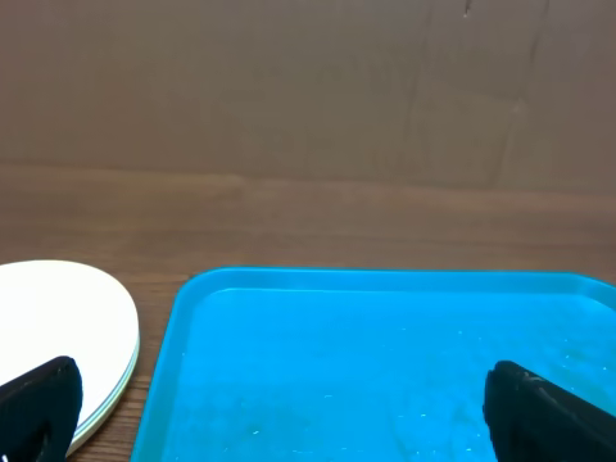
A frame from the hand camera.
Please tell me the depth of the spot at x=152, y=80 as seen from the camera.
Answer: 54.3 cm
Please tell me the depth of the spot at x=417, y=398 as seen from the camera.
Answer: 28.8 cm
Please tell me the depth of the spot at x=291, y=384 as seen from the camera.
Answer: 28.9 cm
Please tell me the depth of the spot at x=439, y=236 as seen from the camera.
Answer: 48.8 cm
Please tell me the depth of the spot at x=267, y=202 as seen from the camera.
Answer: 53.6 cm
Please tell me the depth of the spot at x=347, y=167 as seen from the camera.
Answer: 61.6 cm
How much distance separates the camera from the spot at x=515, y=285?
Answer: 40.5 cm
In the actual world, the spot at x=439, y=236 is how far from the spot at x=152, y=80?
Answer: 41.8 cm
